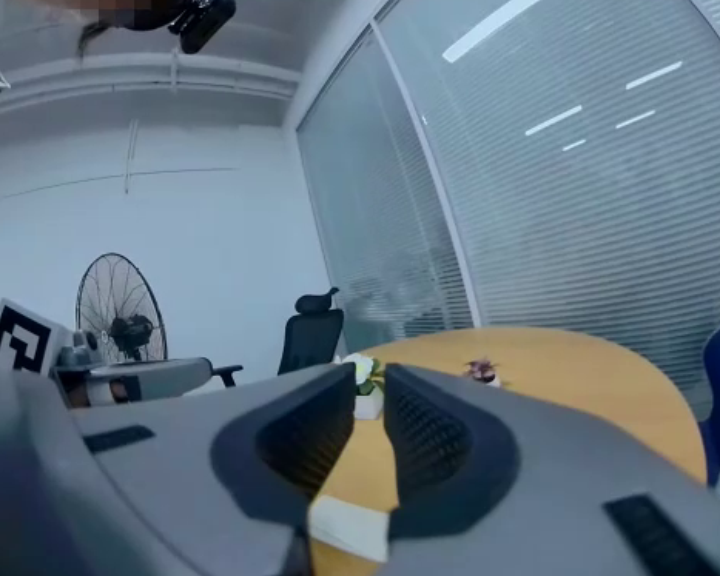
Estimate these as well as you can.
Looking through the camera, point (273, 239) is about 1690 millimetres away.
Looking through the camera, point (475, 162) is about 697 millimetres away.
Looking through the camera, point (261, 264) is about 1631 millimetres away.
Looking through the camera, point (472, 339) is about 762 millimetres away.
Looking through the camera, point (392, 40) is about 746 millimetres away.
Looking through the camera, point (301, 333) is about 1456 millimetres away.
